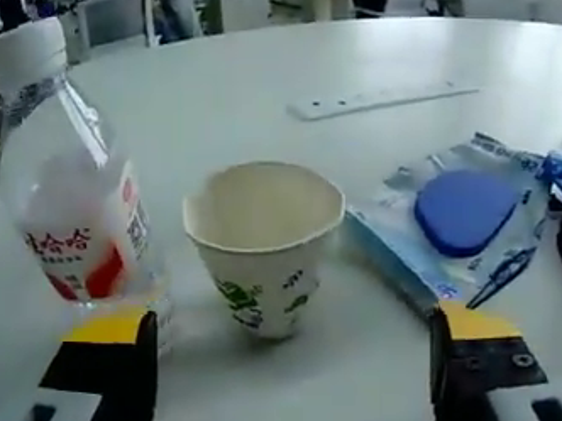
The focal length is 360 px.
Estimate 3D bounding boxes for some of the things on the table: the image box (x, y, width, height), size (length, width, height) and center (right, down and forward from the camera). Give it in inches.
- paper cup: [183, 162, 162, 176]; [2.9, 2.5, 3.2]; [-0.3, 1.1, 7.5] in

